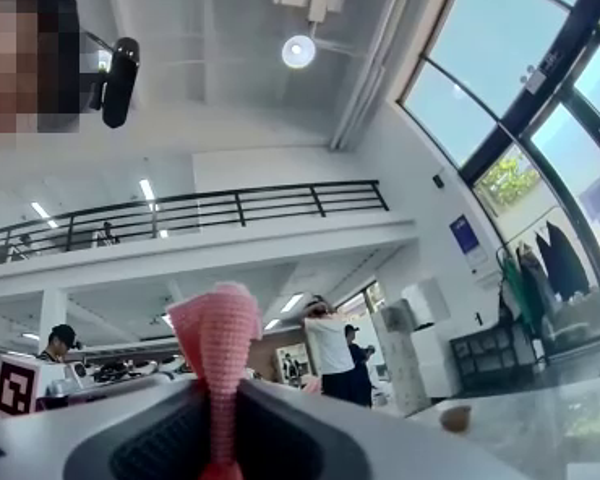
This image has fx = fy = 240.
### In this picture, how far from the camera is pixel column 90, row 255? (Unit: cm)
222.3 centimeters

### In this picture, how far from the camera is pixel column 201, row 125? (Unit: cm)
445.2 centimeters

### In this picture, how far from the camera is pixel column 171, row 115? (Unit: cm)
434.1 centimeters

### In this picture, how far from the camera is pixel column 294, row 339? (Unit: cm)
718.3 centimeters

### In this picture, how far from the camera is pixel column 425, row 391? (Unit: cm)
331.3 centimeters

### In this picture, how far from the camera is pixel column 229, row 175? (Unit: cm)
405.3 centimeters

